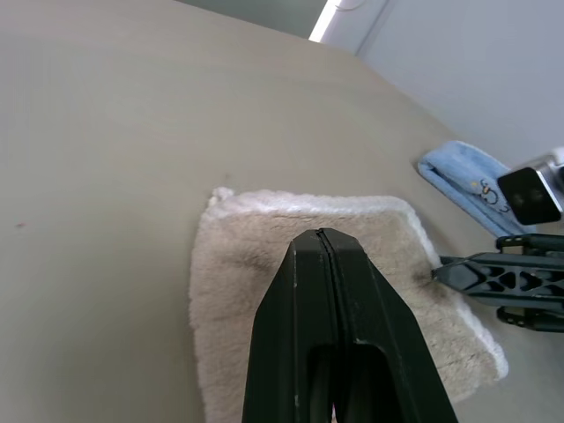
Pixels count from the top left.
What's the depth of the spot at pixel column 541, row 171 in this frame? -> 8.8 inches
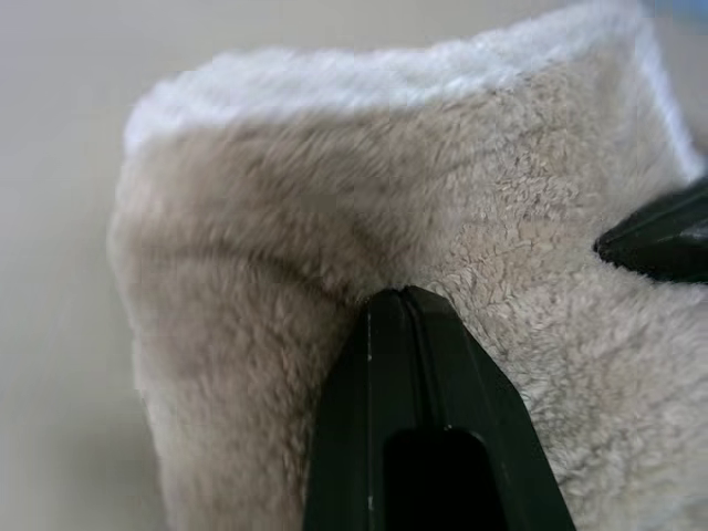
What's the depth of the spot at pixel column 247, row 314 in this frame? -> 2.8 inches
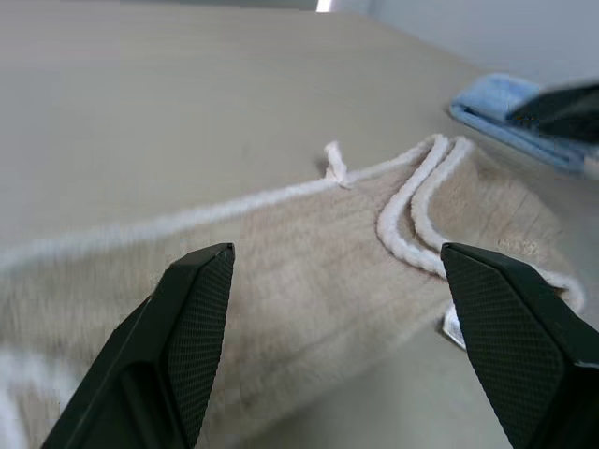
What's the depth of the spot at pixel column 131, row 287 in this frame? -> 6.1 inches
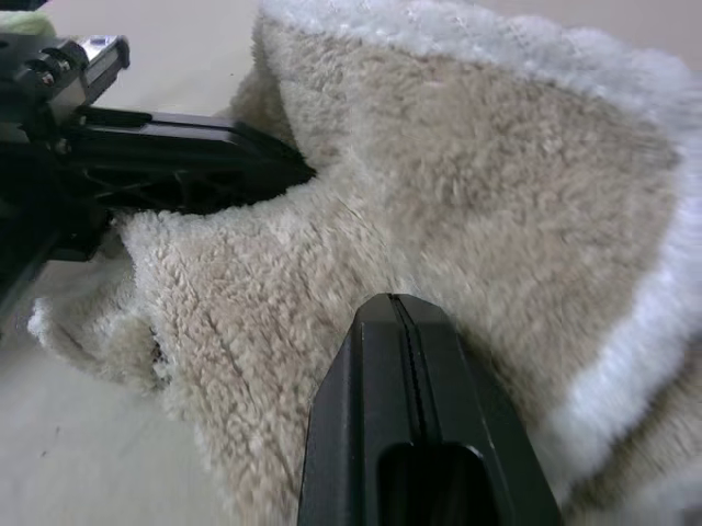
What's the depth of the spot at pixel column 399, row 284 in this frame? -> 3.5 inches
